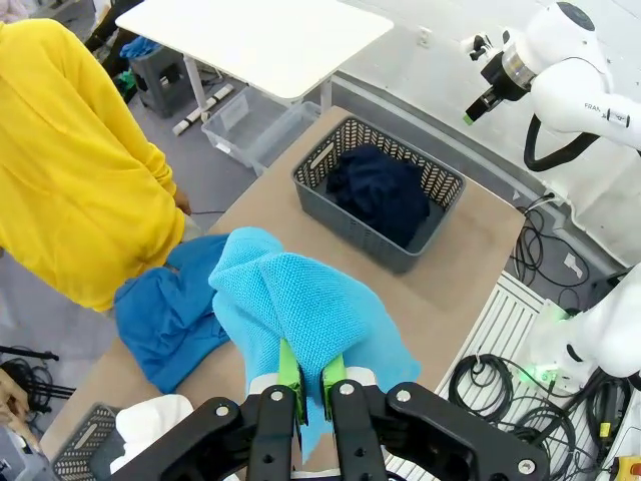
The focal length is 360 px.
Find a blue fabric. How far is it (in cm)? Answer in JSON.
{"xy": [167, 325], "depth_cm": 66.8}
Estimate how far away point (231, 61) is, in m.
1.076
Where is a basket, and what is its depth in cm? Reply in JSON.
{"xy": [442, 182], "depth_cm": 74.4}
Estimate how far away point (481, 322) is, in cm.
84.8
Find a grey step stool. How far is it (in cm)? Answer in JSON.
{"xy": [161, 75], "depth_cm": 191.6}
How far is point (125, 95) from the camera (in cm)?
224.0
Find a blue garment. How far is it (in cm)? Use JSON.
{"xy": [377, 187], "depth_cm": 68.7}
